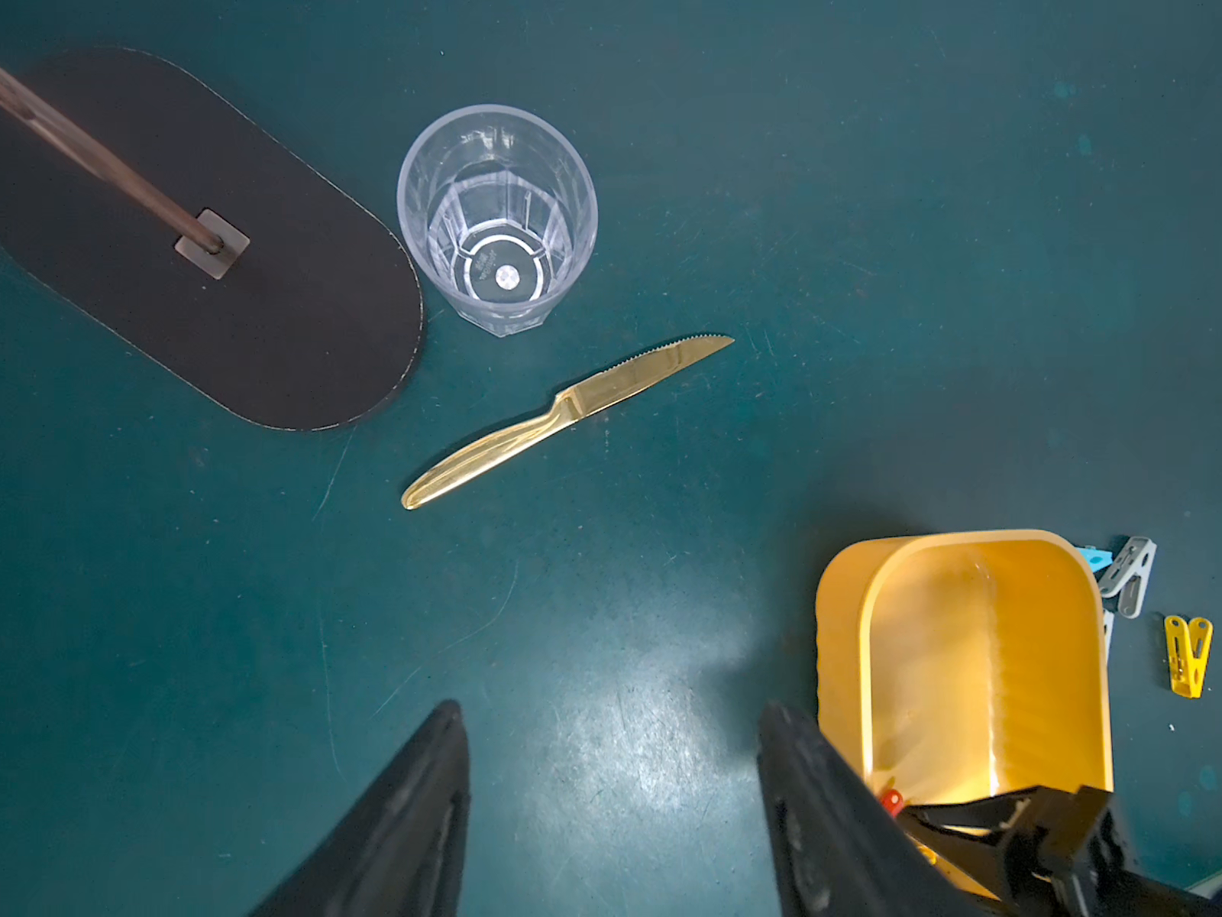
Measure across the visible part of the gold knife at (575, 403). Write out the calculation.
True size ≈ 20.5 cm
Edges: (403, 493), (709, 334)
Apparent size = √((709 − 403)² + (493 − 334)²) = 345 px
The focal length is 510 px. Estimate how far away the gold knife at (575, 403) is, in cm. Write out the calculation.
Depth = focal length × true size ÷ apparent size = 510 × 20.5 ÷ 345 = 30.3 cm
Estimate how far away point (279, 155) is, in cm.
26.5
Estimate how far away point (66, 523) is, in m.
0.26
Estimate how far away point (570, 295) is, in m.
0.31
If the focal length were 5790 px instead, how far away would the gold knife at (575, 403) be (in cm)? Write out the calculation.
Depth = focal length × true size ÷ apparent size = 5790 × 20.5 ÷ 345 = 344.0 cm
